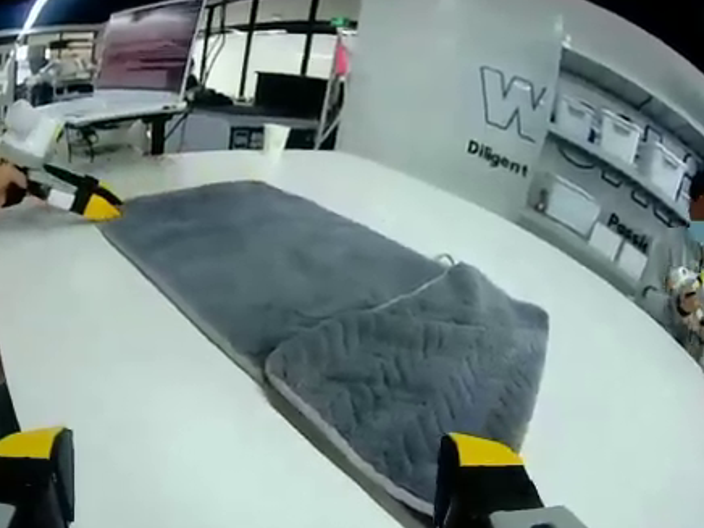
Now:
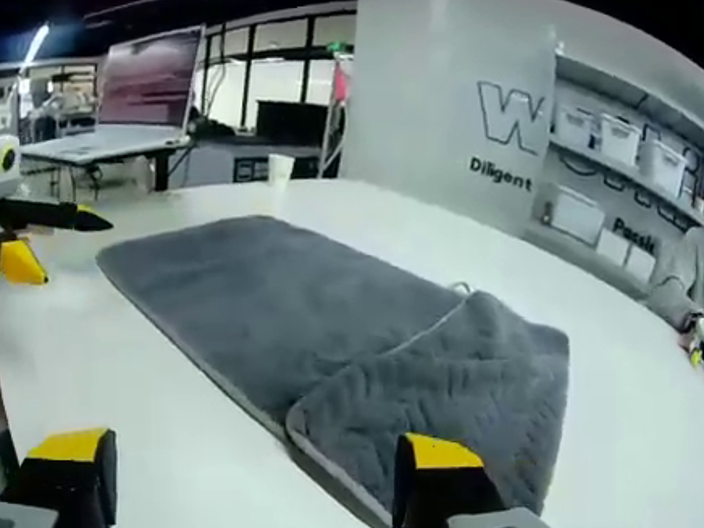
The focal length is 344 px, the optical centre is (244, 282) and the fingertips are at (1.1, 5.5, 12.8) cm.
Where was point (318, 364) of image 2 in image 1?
[300, 318]
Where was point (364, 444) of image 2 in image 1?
[339, 391]
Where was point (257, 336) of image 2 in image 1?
[243, 290]
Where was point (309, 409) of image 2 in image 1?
[287, 355]
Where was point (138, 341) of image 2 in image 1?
[128, 291]
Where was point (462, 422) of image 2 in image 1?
[436, 381]
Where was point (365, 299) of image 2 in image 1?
[351, 263]
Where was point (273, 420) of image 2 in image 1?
[253, 364]
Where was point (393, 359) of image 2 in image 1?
[372, 315]
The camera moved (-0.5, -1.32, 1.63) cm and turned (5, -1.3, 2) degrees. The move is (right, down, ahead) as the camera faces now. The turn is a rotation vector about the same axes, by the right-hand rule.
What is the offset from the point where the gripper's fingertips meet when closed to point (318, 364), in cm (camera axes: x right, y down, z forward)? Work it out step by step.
Same point in image 1: (300, 318)
Lens distortion: too large to triangulate
Depth ≈ 26.2 cm
Right of the camera ≈ 5.9 cm
Down from the camera ≈ 6.5 cm
Offset = (right, down, depth) - fingertips = (5.9, 6.5, 26.2) - (1.1, 5.5, 12.8) = (4.8, 1.0, 13.4) cm
If I closed now, would that point be between the fingertips? no
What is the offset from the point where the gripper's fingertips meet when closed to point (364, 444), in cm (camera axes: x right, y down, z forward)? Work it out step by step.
Same point in image 1: (339, 391)
Lens distortion: too large to triangulate
Depth ≈ 18.8 cm
Right of the camera ≈ 7.5 cm
Down from the camera ≈ 10.2 cm
Offset = (right, down, depth) - fingertips = (7.5, 10.2, 18.8) - (1.1, 5.5, 12.8) = (6.4, 4.7, 6.0) cm
If I closed now, would that point be between the fingertips? no
